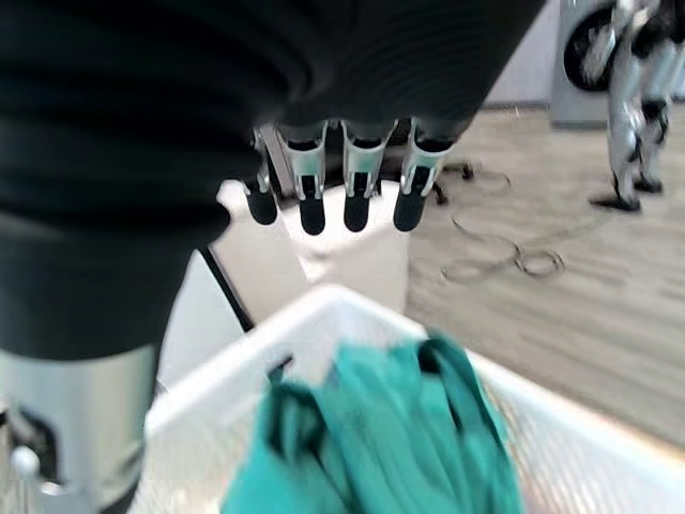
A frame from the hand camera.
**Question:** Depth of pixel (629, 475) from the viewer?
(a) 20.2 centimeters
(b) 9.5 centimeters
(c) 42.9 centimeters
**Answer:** (a) 20.2 centimeters

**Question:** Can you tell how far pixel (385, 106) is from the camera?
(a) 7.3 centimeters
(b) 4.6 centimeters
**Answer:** (a) 7.3 centimeters

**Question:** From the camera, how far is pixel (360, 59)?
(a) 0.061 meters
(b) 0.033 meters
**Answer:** (a) 0.061 meters

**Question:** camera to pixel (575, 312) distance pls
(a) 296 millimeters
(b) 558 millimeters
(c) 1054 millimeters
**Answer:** (c) 1054 millimeters

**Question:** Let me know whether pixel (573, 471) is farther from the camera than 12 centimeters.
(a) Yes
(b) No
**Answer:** (a) Yes

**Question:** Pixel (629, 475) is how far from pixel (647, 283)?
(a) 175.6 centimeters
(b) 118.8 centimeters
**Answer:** (b) 118.8 centimeters

